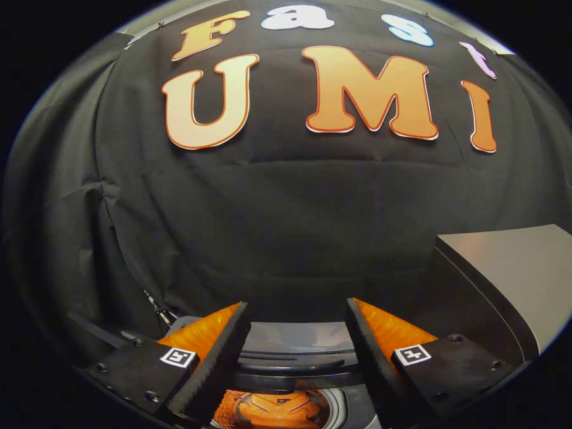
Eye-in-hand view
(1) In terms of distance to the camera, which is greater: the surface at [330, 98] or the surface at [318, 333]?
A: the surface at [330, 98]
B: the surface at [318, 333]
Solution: A
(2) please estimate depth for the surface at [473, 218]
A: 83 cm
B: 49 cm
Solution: B
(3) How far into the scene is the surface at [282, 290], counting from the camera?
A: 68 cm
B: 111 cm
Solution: A
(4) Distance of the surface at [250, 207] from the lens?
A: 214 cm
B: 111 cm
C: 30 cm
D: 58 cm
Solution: D
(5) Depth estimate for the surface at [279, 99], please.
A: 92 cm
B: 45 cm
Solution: B
